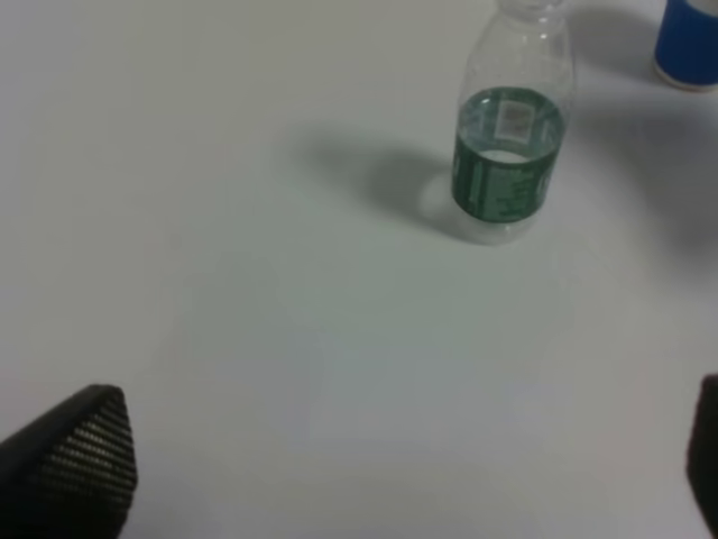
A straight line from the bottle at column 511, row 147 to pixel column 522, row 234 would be 7.6 cm long.
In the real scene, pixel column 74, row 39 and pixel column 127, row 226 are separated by 21.1 cm, point to point.
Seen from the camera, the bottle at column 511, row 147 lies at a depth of 35.6 cm.
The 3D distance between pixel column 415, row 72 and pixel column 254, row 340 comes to 25.2 cm.
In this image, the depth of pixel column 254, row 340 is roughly 37.9 cm.
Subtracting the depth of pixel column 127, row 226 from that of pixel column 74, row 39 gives 11.6 cm.
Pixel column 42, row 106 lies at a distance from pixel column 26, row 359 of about 21.8 cm.
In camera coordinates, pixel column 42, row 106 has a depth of 50.0 cm.
